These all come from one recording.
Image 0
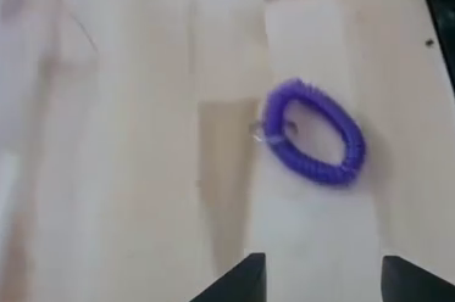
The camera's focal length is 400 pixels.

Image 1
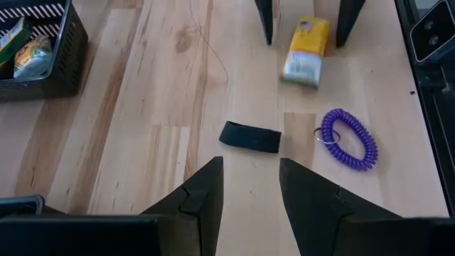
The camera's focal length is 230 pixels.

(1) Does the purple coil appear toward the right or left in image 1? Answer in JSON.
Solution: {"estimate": "right"}
